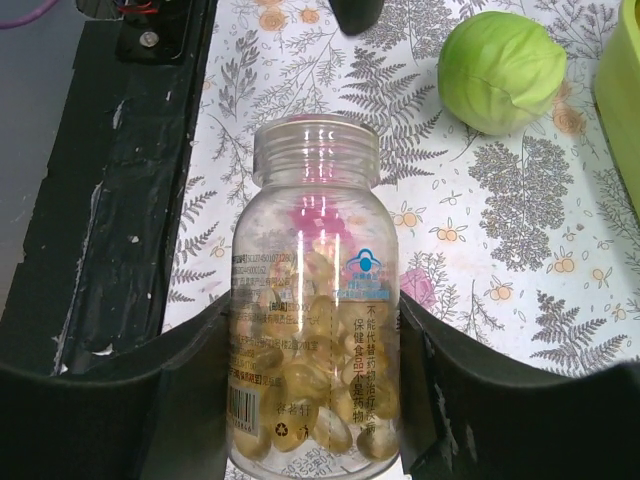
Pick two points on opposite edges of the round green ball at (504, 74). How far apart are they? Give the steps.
True span ≈ 9.1 cm
Opposite edges: (443, 45), (552, 97)
Span in the image = √((552 − 443)² + (97 − 45)²) = 121 px
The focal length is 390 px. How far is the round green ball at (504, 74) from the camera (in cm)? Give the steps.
Depth = focal length × true span ÷ span in the image = 390 × 9.1 ÷ 121 = 29.3 cm
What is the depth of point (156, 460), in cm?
6.9
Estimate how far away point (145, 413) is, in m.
0.062
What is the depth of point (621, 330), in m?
0.299
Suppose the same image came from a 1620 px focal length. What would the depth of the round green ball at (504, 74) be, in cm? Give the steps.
Depth = focal length × true span ÷ span in the image = 1620 × 9.1 ÷ 121 = 121.8 cm
